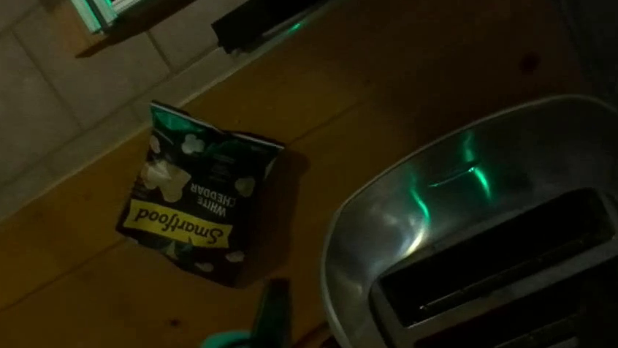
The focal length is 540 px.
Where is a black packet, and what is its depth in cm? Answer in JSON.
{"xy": [206, 168], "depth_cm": 48.1}
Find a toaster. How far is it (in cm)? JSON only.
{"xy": [537, 205], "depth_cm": 31.3}
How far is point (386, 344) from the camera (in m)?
0.35
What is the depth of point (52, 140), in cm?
149.0
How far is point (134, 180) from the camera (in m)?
0.53
